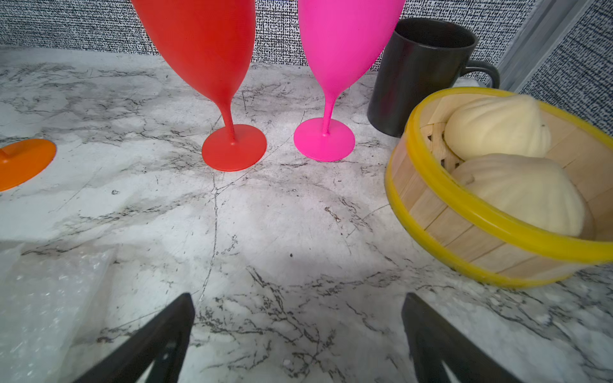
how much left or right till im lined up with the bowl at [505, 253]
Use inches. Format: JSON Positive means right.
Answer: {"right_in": 5.2}
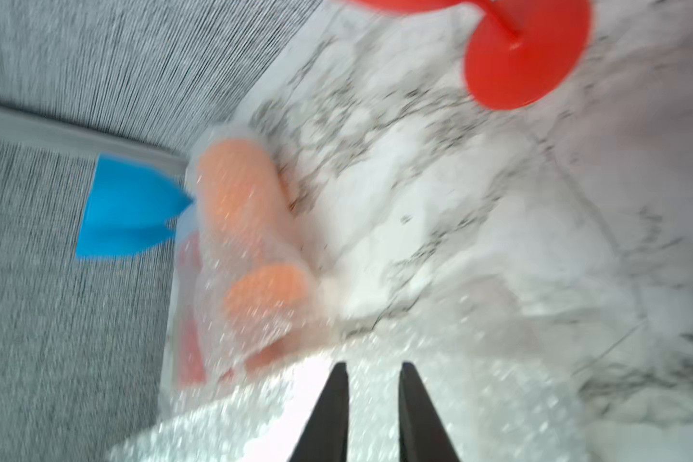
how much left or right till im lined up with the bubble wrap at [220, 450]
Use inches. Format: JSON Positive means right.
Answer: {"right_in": -4.9}
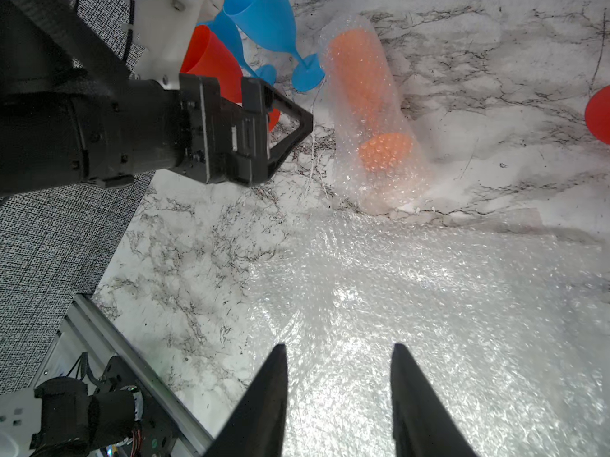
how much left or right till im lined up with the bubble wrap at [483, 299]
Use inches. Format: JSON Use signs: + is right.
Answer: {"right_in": 5.8}
